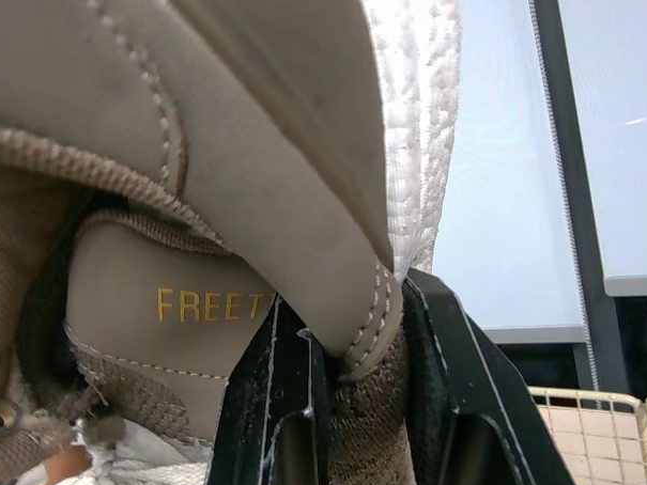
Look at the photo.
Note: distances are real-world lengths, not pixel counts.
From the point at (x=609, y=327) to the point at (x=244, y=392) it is 0.729 m.
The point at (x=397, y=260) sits 0.078 m from the camera.
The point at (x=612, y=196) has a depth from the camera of 0.593 m.
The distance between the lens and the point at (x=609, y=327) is 0.629 m.
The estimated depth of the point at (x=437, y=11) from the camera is 0.080 m.
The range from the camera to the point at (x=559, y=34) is 0.576 m.
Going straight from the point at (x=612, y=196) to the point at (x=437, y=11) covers 0.645 m.
